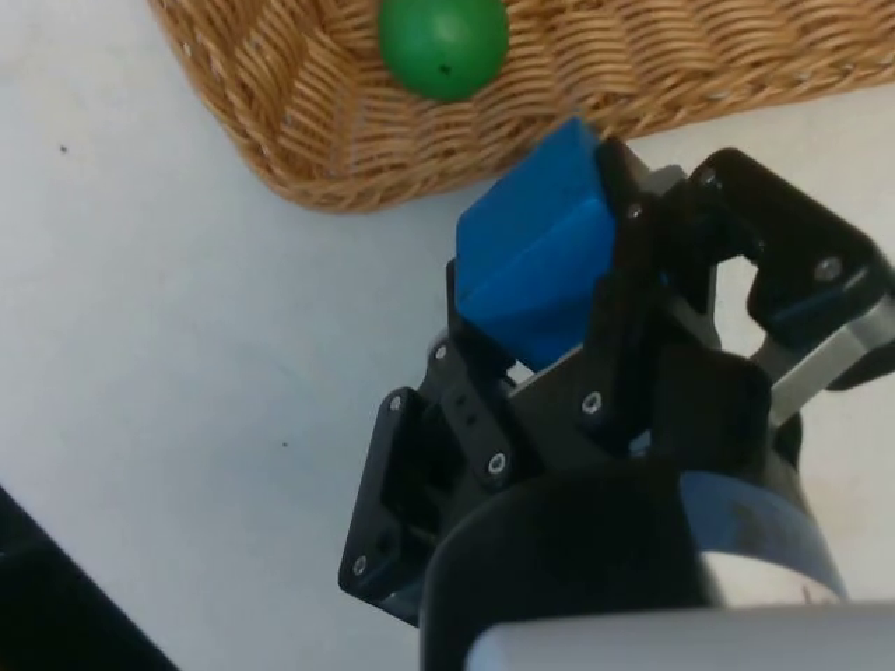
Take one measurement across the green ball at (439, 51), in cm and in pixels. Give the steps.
Real size ≈ 4.2 cm
Opposite edges: (381, 51), (506, 51)
Size in the image = 506 - 381 = 125 px
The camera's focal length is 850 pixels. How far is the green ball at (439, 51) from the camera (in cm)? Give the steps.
Distance from the camera = focal length * real size / size in the image = 850 * 4.2 / 125 = 28.6 cm
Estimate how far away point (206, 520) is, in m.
0.51
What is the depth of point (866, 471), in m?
0.45
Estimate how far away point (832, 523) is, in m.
0.48
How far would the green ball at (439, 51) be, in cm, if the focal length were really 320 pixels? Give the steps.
Distance from the camera = focal length * real size / size in the image = 320 * 4.2 / 125 = 10.8 cm
